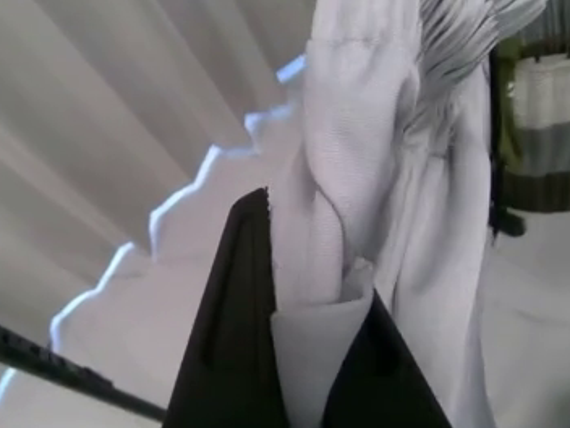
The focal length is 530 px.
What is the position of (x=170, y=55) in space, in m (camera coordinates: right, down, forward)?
(-0.280, -0.385, 1.276)

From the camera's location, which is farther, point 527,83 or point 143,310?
point 143,310

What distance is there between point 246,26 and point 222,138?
0.31m

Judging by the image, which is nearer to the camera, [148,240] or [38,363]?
[38,363]

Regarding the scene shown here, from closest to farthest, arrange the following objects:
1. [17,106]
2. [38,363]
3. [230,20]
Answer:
[38,363]
[17,106]
[230,20]

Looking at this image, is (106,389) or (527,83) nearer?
(106,389)

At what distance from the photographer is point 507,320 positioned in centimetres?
106.8

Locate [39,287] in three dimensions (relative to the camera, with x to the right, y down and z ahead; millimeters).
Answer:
(-657, 198, 1350)

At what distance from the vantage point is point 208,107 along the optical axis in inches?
55.78

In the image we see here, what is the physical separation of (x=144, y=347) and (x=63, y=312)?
0.31m

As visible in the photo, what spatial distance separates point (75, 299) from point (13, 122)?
22.24 inches

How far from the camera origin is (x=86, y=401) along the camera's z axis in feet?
4.18

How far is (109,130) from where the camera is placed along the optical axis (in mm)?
1275

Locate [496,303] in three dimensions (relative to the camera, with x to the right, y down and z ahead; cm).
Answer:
(41.6, 18.0, 109.0)

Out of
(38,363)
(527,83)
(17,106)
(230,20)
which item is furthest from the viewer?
(230,20)

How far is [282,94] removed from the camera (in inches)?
62.21

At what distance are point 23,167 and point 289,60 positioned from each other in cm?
82.4

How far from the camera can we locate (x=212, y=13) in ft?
4.30

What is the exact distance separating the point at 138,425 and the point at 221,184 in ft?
2.24

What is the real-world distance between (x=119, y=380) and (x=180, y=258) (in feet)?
1.16

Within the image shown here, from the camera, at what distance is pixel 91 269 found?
1444mm

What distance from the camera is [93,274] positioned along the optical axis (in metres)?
1.45

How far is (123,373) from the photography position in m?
1.28
